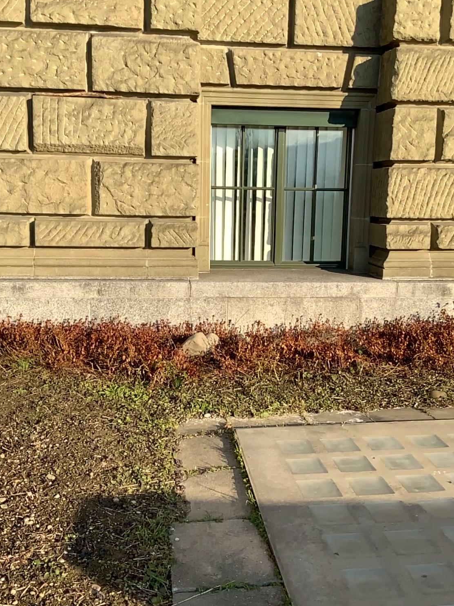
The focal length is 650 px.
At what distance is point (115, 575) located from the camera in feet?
7.86

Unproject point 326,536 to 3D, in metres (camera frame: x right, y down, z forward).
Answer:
(0.40, 0.94, 2.67)

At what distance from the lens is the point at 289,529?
2719mm

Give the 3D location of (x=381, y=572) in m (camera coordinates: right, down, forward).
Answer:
(0.57, 0.99, 2.41)

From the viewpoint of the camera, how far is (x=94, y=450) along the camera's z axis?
3.49 metres

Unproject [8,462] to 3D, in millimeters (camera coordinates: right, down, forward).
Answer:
(-1092, 798, 3274)

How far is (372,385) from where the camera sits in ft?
15.1

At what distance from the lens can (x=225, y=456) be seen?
11.6 feet

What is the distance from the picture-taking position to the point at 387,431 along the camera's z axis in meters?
3.84

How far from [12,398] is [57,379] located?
0.45 meters

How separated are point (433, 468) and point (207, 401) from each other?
5.29 feet

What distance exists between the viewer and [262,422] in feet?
13.2

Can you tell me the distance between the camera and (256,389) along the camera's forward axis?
4551 millimetres

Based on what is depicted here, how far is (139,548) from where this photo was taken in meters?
2.59

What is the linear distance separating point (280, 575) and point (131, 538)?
63 centimetres

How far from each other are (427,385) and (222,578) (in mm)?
2625
